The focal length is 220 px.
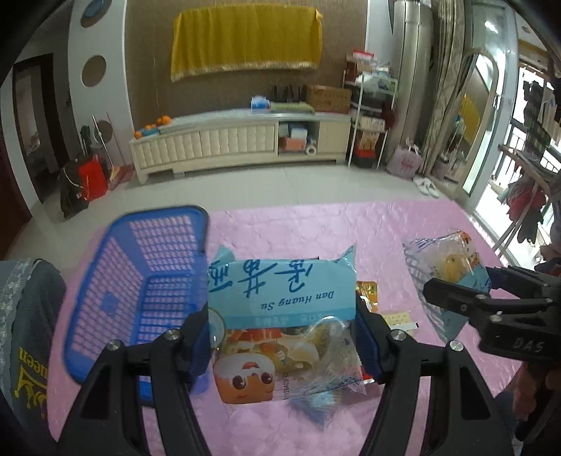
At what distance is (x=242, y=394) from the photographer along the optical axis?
0.232 feet

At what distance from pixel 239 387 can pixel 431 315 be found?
0.135 metres

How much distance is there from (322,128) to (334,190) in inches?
18.97

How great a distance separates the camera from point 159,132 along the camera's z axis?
45.01 inches

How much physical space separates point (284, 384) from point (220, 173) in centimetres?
151.3

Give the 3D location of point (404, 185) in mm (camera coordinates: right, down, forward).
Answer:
(949, -391, 1474)

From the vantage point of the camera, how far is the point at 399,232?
451 mm

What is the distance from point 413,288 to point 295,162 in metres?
1.399

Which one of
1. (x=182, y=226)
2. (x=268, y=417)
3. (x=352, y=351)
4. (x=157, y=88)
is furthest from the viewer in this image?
(x=157, y=88)

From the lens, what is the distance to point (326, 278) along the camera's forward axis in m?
0.094

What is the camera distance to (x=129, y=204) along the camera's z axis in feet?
3.812

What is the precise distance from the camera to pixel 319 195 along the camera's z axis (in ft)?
4.177

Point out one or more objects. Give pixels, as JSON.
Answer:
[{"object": "blue-banded clear plastic pastry packet", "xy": [280, 315]}]

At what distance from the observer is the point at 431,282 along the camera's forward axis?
0.122 metres

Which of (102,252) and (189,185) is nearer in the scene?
(102,252)

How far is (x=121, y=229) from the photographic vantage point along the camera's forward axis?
252 mm

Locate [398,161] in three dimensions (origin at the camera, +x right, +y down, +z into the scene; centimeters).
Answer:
(91.6, -58.8, 147.5)
